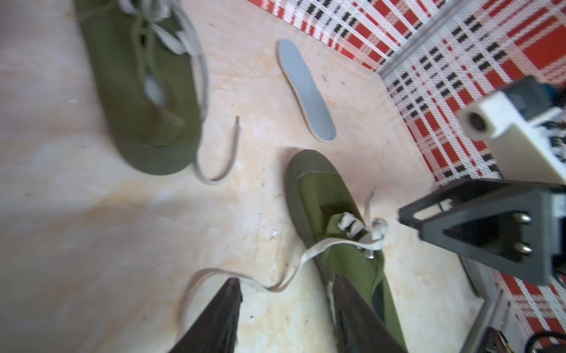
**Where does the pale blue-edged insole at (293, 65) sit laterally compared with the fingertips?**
Right by 0.016 m.

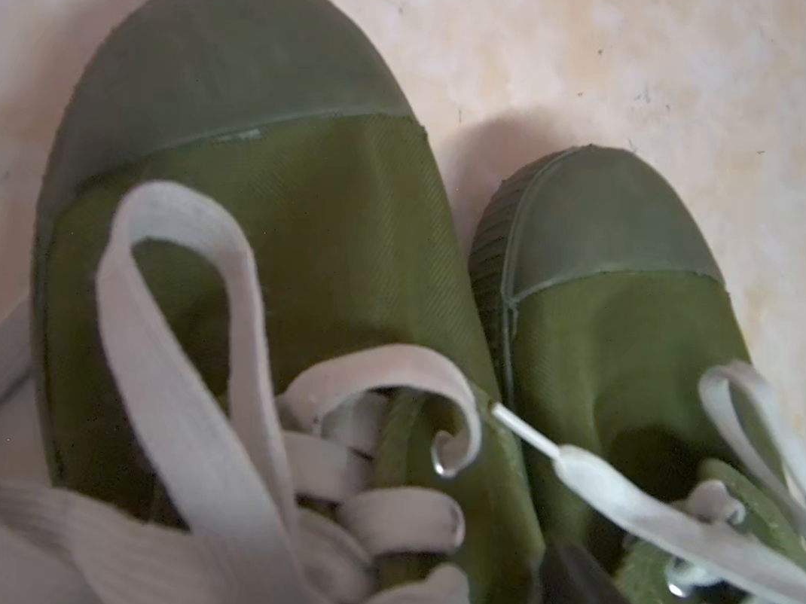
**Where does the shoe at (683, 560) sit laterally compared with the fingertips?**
Right by 0.070 m.

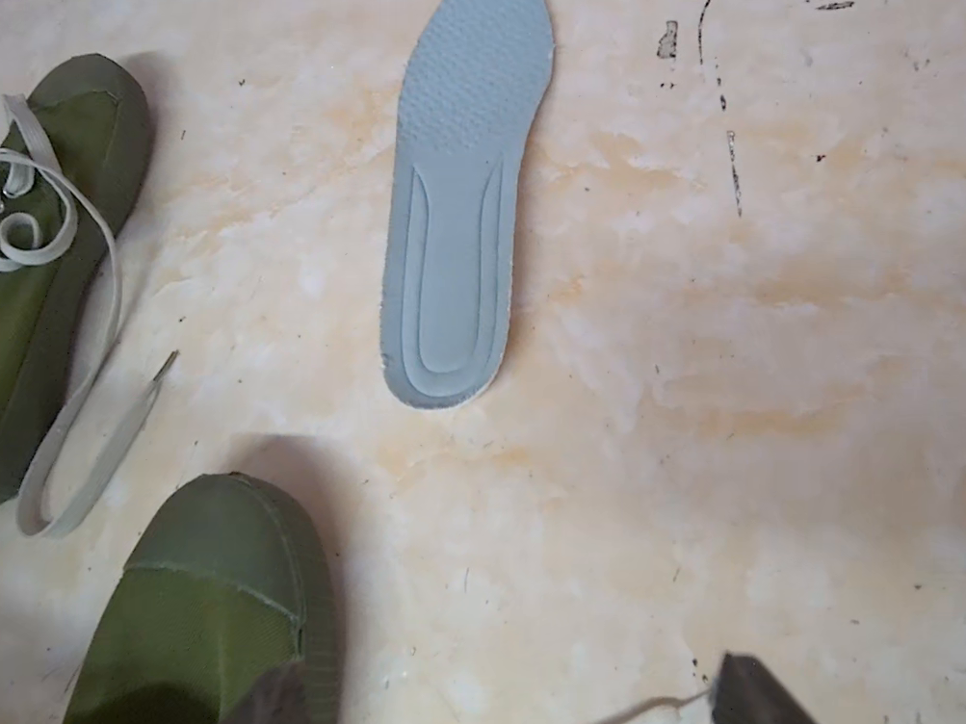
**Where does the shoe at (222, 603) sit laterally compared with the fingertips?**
Left by 0.108 m.

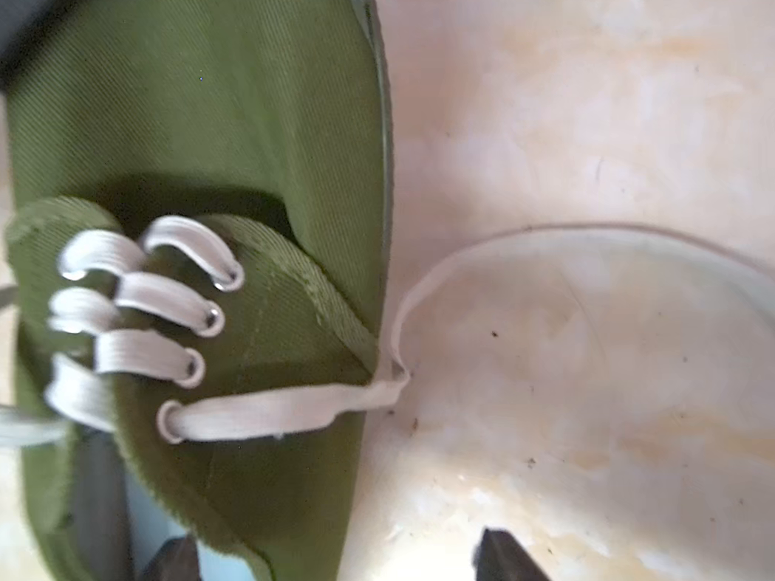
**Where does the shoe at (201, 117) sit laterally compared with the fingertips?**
Left by 0.037 m.

